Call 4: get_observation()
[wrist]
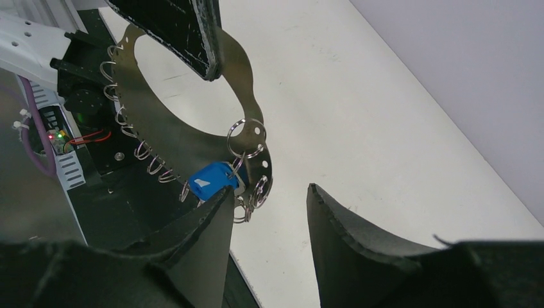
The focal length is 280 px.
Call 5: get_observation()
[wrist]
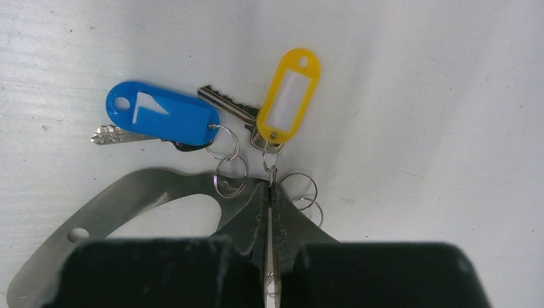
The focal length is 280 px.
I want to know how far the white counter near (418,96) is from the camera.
170 mm
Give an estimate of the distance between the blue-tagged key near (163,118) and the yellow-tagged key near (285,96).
60 mm
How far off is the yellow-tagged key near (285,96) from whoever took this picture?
143 mm
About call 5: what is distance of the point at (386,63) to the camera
154 mm
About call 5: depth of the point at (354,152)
172 mm
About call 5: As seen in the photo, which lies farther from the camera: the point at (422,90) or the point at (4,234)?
The point at (422,90)
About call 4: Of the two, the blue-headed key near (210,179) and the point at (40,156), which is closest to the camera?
The blue-headed key near (210,179)
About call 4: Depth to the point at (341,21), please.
809 mm
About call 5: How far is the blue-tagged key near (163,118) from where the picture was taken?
125 mm
